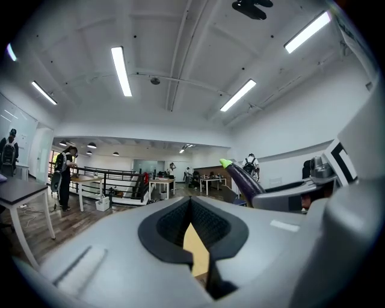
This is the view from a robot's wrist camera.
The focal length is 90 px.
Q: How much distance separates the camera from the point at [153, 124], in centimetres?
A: 326.2 cm.
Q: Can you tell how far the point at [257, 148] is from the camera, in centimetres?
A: 310.4 cm.
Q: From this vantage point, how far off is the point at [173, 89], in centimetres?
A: 267.8 cm.
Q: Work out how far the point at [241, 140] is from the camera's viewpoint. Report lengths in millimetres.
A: 3810 mm.
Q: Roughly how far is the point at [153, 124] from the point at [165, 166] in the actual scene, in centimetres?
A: 369.0 cm.
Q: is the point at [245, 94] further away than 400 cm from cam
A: No.
